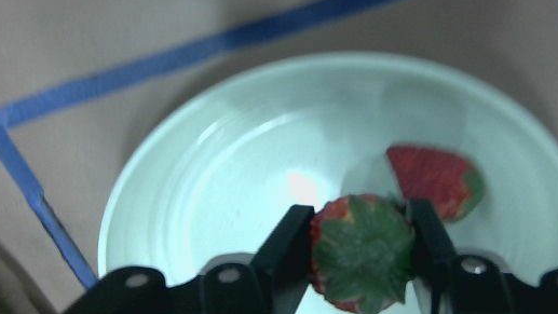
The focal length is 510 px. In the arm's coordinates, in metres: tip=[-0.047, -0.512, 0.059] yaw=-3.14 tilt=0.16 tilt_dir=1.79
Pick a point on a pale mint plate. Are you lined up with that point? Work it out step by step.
Pale mint plate: at (299, 130)
Where the gripper would land: (358, 229)
Gap right in the picture: about -0.020 m
Gap up in the picture: about 0.011 m
Picture right, in the arm's axes = (cos(yaw), sin(yaw)) = (cos(-3.14), sin(-3.14)) = (-1.000, -0.002)
Picture up, in the arm's axes = (-sin(yaw), cos(yaw)) = (0.002, -1.000)
Move = gap right * picture right + gap up * picture up = -0.020 * (-1.000, -0.002) + 0.011 * (0.002, -1.000) = (0.020, -0.011) m
Goal = tip + move = (-0.047, -0.512) + (0.020, -0.011) = (-0.027, -0.523) m
Length of the move = sqrt(0.020^2 + (-0.011)^2) = 0.023 m
Lined up (within 0.02 m)? 0.023 >= 0.02, so no
